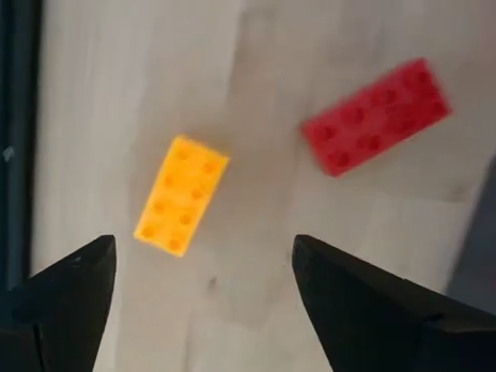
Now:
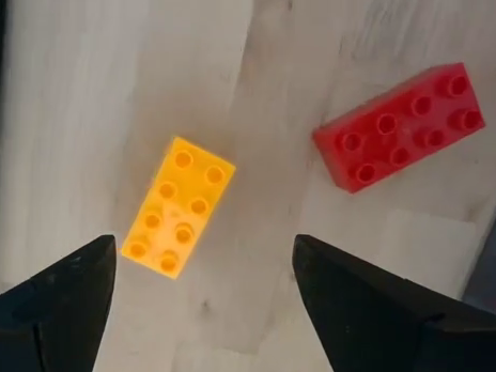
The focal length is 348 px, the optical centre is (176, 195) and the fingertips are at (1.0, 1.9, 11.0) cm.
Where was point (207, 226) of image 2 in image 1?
[206, 209]
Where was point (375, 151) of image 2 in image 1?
[350, 139]
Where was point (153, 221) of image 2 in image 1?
[160, 208]
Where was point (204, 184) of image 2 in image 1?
[201, 175]
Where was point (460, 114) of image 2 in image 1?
[424, 104]
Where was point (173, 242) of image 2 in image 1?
[177, 224]
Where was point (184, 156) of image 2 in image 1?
[183, 152]
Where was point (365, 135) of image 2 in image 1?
[339, 126]
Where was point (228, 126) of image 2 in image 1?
[223, 122]
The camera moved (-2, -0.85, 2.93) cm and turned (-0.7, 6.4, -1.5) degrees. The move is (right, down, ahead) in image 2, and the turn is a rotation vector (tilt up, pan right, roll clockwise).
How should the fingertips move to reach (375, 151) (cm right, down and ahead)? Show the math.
Match in image 1: (350, 139)
Lens distortion: small
Without the rotation = (350, 139) rotated by (0.7, -6.4, 1.5) degrees = (305, 141)
Shift in x = 305 - 375 = -70 px
Pixels from centre = 305 - 176 = 129 px
Depth = (focal length * move right - pixels from centre * move ahead) / shift = (348 * (-2) - 129 * 2.93) / (-70) = (-696 - 377.97) / (-70) = -1073.97 / (-70) = 15.3 cm
Right of the camera ≈ 8.9 cm
Down from the camera ≈ -2.0 cm
Offset = (right, down, depth) - fingertips = (8.9, -2.0, 15.3) - (1.0, 1.9, 11.0) = (7.9, -3.9, 4.3) cm
Between the fingers? no
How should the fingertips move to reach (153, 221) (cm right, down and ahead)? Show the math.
Match in image 1: (160, 208)
Lens distortion: small
Without the rotation = (160, 208) rotated by (0.7, -6.4, 1.5) degrees = (120, 203)
Shift in x = 120 - 153 = -33 px
Pixels from centre = 120 - 176 = -56 px
Depth = (focal length * move right - pixels from centre * move ahead) / shift = (348 * (-2) - (-56) * 2.93) / (-33) = (-696 - (-164.08)) / (-33) = -531.92 / (-33) = 16.1 cm
Right of the camera = (x - centre x) * depth / focal length = (153 - 176) * 16.1 / 348 = -1.1 cm
Down from the camera = (y - centre y) * depth / focal length = (221 - 195) * 16.1 / 348 = 1.2 cm
Offset = (right, down, depth) - fingertips = (-1.1, 1.2, 16.1) - (1.0, 1.9, 11.0) = (-2.1, -0.7, 5.1) cm
Between the fingers? no
